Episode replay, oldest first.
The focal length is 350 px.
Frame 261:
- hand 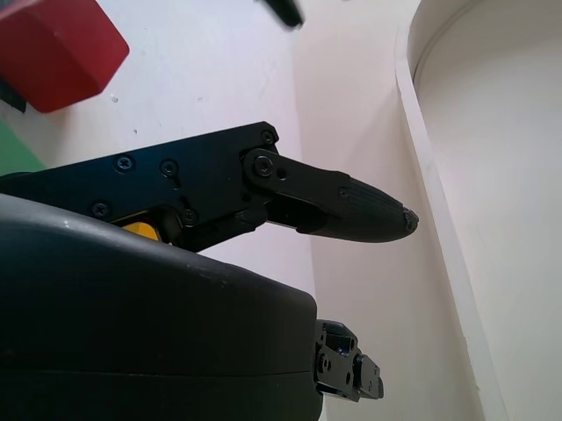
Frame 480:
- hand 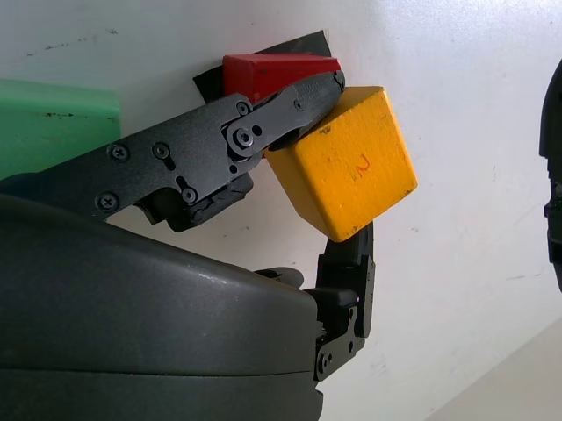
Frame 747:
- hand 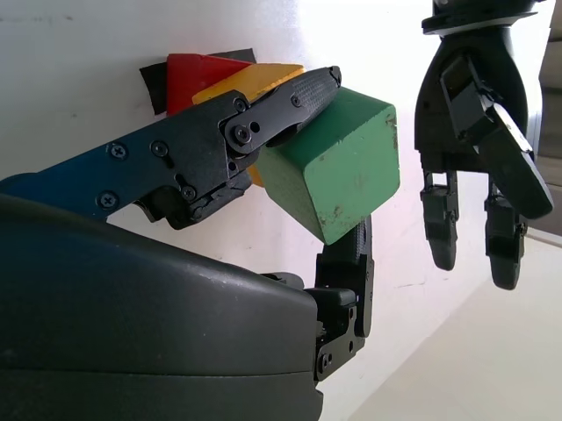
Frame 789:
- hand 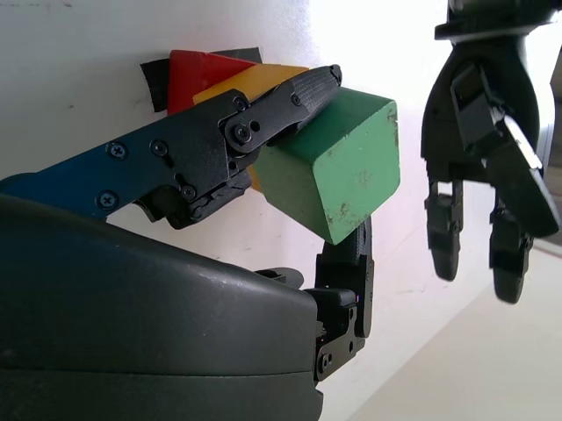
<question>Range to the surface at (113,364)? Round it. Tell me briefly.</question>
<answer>That's 5 cm.</answer>
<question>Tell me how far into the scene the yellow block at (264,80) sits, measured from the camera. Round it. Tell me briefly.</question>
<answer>Roughly 17 cm.</answer>
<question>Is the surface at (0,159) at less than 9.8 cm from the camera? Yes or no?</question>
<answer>no</answer>
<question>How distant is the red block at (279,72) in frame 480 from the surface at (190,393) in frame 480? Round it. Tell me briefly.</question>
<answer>Close to 15 cm.</answer>
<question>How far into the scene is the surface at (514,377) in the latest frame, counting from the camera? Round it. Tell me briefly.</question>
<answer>Looks like 64 cm.</answer>
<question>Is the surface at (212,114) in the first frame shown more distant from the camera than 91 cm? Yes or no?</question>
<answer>no</answer>
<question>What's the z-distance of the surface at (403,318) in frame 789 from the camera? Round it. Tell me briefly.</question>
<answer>I'd say 62 cm.</answer>
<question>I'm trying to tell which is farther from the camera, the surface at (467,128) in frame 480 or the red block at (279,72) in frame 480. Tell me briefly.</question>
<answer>The surface at (467,128) in frame 480 is deeper.</answer>
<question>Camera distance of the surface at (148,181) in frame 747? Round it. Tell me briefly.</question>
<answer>Close to 8 cm.</answer>
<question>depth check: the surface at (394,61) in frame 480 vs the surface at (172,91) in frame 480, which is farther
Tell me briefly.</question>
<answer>The surface at (394,61) in frame 480 is further.</answer>
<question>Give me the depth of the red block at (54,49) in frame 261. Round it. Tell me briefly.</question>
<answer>It's 17 cm away.</answer>
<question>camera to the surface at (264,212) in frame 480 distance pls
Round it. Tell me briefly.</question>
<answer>Somewhere near 26 cm.</answer>
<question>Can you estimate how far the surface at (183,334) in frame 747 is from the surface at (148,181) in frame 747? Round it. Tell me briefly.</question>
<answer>It's about 3 cm.</answer>
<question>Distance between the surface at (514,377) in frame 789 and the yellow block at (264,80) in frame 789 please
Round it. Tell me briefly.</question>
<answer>Roughly 74 cm in a straight line.</answer>
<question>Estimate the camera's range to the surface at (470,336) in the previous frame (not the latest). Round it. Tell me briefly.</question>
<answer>Roughly 73 cm from the viewpoint.</answer>
